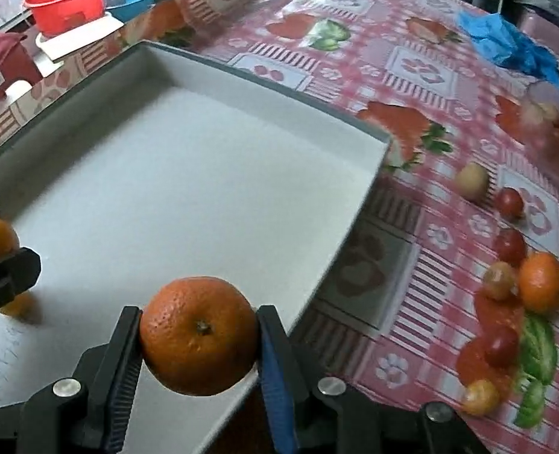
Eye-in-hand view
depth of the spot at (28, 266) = 0.131 meters
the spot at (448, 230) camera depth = 0.233 meters
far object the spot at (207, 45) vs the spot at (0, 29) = the spot at (0, 29)
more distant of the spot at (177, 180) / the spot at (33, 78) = the spot at (33, 78)
